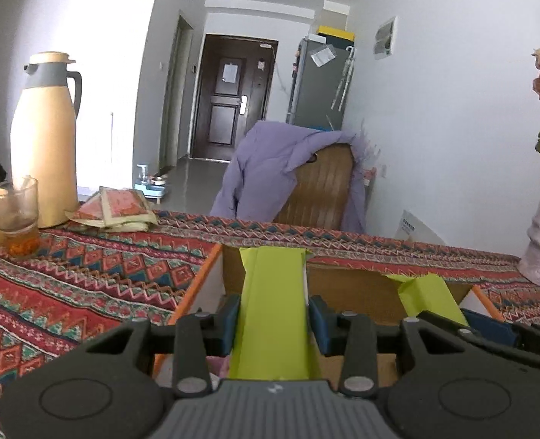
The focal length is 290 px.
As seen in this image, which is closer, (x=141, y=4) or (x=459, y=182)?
(x=459, y=182)

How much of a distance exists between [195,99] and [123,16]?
7.627 feet

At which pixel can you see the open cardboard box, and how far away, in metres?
[355,287], 0.304 metres

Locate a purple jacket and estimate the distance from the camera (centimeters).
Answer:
(261, 168), 105.7 centimeters

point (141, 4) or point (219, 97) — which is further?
point (219, 97)

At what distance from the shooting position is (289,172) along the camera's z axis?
3.460 ft

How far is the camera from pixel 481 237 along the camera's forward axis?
84.7cm

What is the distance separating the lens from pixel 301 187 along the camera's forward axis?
3.552 feet

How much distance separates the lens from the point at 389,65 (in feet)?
5.667

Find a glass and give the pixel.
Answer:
[16,216]

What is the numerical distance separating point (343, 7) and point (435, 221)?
310.5 cm

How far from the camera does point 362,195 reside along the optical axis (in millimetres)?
1105

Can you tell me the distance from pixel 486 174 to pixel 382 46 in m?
1.495

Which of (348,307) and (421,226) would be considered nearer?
(348,307)

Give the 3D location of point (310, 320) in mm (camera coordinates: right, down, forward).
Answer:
(18, 46, 123)

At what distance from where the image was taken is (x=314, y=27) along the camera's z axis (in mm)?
3342

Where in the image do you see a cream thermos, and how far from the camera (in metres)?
[44,138], 0.348 metres

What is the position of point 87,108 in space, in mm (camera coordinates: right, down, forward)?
(-1713, -1057, 2144)

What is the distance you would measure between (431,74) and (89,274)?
1.655 metres

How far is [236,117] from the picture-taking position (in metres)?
4.332

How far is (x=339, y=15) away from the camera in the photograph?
2.822 meters

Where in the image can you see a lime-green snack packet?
(273, 306)
